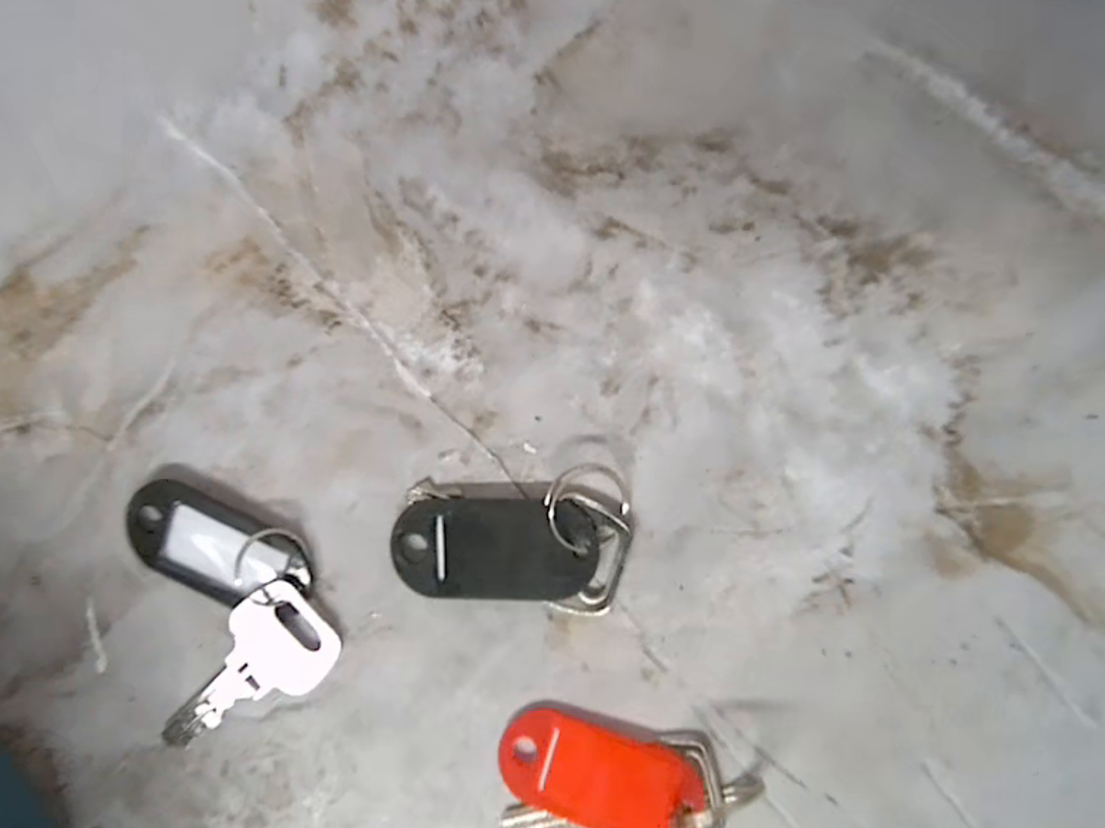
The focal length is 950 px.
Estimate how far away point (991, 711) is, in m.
0.209
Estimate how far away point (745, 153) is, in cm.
20.4
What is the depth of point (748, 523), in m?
0.212
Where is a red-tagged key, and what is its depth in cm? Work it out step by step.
Position in the image: (588, 773)
Edges: (500, 746), (705, 814)
Size in the image = sqrt((705 - 500)^2 + (814 - 746)^2) = 216 px
Physical size ≈ 5.0 cm
Distance = focal length * physical size / size in the image = 950 * 5.0 / 216 = 22.0 cm
